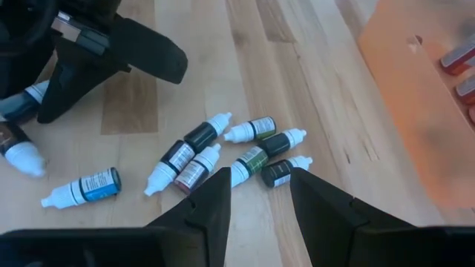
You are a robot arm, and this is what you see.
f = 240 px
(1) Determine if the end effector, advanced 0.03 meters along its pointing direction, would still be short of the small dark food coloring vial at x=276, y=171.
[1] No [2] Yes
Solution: [2]
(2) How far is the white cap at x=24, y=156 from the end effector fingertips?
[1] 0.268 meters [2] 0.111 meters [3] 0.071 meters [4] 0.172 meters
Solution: [4]
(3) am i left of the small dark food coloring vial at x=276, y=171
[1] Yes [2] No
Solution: [1]
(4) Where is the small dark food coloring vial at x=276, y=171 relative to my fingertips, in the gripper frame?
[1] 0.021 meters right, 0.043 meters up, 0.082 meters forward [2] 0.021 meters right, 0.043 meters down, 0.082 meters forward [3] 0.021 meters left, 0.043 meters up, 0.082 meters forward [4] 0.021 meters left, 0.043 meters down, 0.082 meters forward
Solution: [2]
